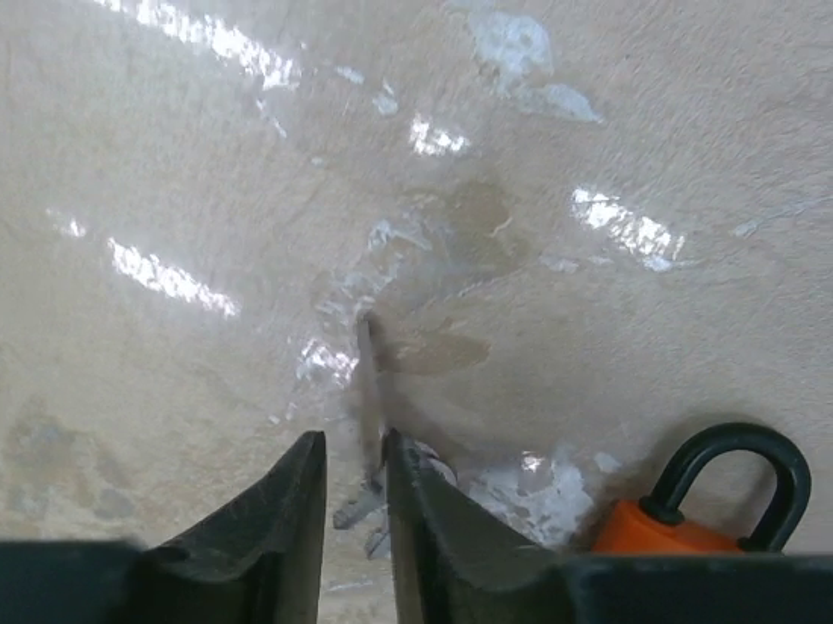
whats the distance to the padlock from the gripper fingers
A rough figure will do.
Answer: 74 millimeters
